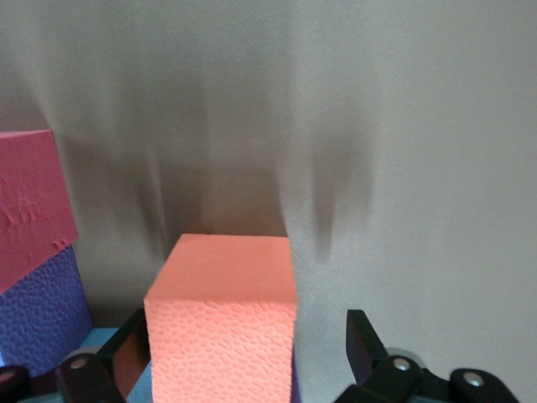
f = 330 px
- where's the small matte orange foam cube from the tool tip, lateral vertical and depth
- 0.007 metres left; 0.022 metres up; 0.041 metres back
